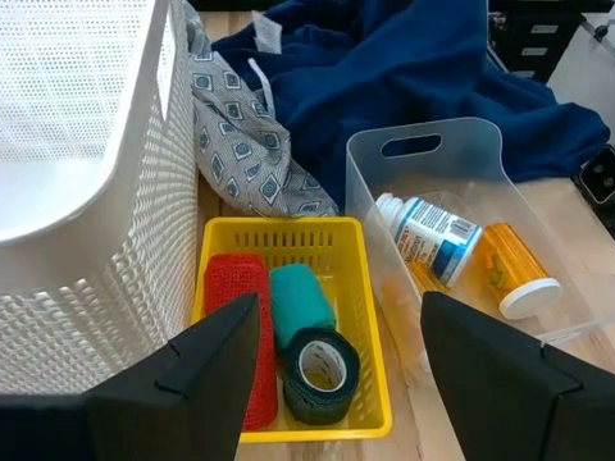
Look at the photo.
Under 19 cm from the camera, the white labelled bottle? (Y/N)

N.

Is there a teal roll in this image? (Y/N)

Y.

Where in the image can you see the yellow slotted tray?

[356, 336]

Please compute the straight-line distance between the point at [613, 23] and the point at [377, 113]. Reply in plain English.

Measured in 3D, the distance from the point at [613, 23] to the point at [377, 113] is 335.2 cm.

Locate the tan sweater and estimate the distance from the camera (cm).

This image doesn't seem to have a tan sweater in it.

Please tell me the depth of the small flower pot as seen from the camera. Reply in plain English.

I can't tell, because I don't see any small flower pot.

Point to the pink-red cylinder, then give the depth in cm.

[265, 372], 24.6 cm

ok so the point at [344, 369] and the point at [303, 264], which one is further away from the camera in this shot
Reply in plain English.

As for the point at [344, 369] and the point at [303, 264], the farther away is the point at [303, 264].

